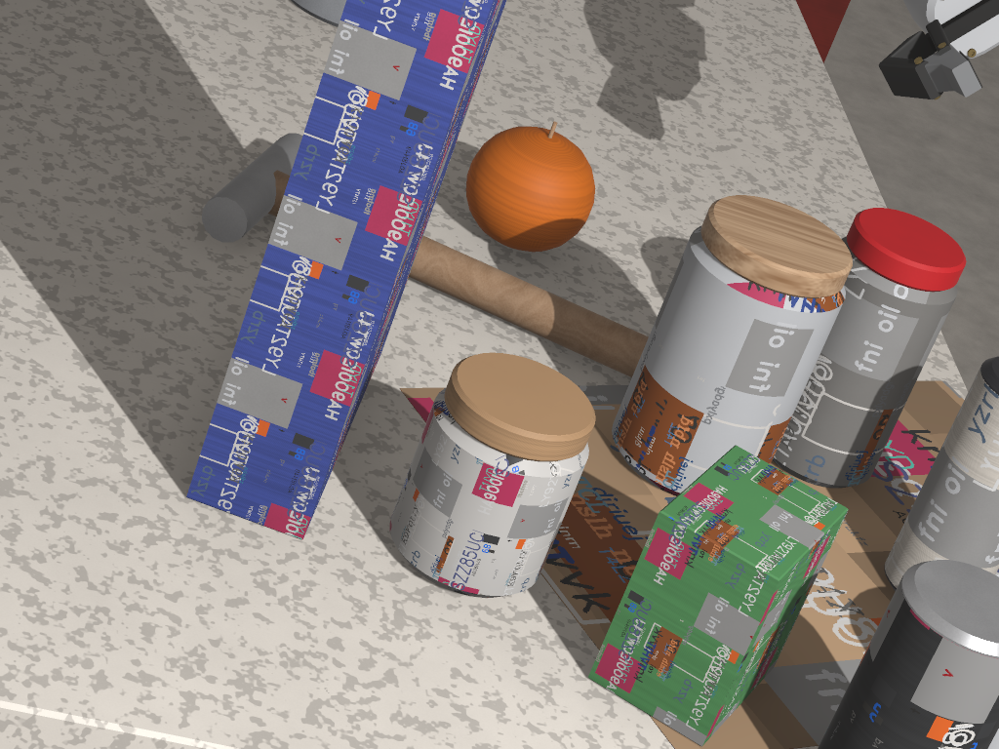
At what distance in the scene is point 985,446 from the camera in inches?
51.41

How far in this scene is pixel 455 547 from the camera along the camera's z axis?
1.22 meters

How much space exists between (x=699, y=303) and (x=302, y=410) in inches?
9.28

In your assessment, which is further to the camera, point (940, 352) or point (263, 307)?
point (940, 352)

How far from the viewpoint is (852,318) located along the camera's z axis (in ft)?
4.53

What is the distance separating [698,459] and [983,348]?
213.6cm

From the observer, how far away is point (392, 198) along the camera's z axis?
1.14 metres

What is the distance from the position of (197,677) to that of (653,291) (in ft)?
1.75

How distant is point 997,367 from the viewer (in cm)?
131.1

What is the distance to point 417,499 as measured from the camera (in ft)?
4.01

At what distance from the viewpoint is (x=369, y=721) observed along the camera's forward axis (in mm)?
1130

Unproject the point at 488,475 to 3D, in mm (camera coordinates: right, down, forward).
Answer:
(-5, 46, 1195)

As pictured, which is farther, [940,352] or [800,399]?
[940,352]

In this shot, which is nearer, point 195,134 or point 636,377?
point 636,377

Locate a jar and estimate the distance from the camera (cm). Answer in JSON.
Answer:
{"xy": [732, 340], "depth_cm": 132.2}

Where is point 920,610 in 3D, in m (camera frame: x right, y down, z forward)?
(0.179, 0.100, 1.118)

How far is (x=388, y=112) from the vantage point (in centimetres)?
112.3

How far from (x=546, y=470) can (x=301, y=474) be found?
0.11 metres
